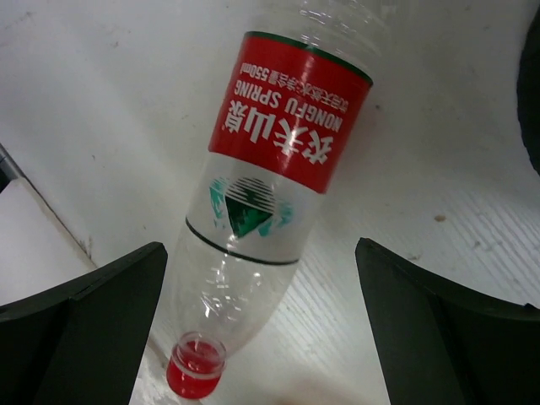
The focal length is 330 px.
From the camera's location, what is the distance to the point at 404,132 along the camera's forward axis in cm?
18.1

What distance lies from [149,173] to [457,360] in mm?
197

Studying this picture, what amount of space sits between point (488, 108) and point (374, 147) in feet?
0.195

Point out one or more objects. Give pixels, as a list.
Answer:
- red-label bottle (278, 178)

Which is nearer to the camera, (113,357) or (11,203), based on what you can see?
(113,357)

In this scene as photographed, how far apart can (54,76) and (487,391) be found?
0.891 feet

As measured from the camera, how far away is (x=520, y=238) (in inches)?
7.01

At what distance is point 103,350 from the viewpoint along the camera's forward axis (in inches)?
3.73

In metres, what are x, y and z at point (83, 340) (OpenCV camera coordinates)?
(-0.049, 0.035, 0.085)

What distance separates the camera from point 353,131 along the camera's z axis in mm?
186

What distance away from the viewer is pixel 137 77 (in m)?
0.207

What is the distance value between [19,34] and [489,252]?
32.3cm

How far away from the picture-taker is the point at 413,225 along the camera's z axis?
0.188 metres

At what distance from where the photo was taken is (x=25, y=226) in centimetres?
24.4

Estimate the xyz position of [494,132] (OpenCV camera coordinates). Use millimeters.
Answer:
(116, -38, 172)

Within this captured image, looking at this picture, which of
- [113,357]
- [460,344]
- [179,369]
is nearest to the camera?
[460,344]

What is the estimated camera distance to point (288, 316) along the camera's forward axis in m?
0.214

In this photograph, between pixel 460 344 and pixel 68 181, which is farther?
pixel 68 181
